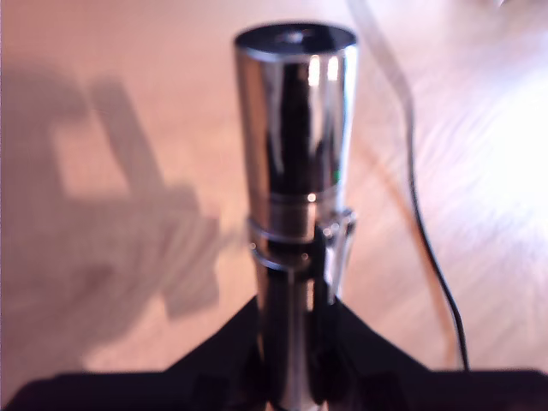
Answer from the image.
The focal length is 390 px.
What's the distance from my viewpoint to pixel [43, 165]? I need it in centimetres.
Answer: 17.5cm.
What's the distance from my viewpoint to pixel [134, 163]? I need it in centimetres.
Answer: 19.4cm.
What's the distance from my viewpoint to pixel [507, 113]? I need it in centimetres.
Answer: 36.9cm.
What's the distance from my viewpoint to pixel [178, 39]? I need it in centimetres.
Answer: 21.6cm.
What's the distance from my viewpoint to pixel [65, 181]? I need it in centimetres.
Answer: 17.8cm.
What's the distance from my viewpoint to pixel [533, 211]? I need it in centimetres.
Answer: 37.2cm.
